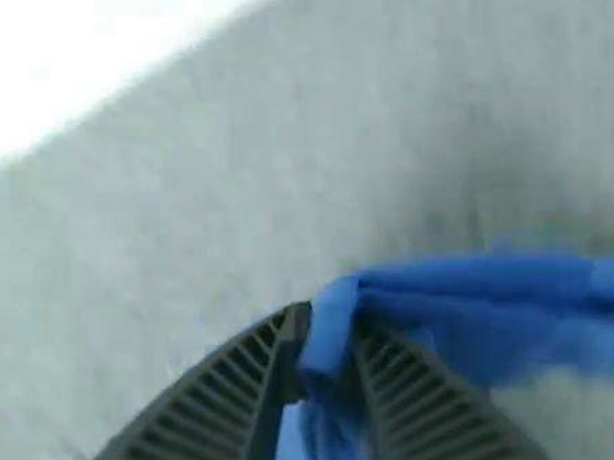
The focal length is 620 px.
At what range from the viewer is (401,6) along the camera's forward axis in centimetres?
32.1

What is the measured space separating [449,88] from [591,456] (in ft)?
0.614

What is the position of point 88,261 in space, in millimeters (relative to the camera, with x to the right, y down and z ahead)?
(-111, 16, 327)

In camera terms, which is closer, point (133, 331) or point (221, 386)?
point (221, 386)

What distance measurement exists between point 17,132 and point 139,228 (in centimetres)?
8.7

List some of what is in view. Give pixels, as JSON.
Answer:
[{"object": "blue shirt", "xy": [537, 315]}]

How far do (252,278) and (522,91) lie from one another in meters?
0.165

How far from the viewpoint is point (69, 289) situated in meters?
0.327

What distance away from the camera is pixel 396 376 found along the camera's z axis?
0.104 m

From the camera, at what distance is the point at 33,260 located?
1.097 ft

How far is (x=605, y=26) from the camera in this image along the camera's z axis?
0.306 metres

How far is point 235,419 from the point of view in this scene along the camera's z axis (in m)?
0.098

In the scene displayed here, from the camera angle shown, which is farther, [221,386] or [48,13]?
[48,13]

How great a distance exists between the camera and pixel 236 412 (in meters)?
0.099

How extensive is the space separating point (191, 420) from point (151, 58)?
0.276 meters

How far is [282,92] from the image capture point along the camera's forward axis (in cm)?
32.5

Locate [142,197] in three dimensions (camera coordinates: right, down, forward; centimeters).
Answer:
(-8.5, -1.7, 32.9)
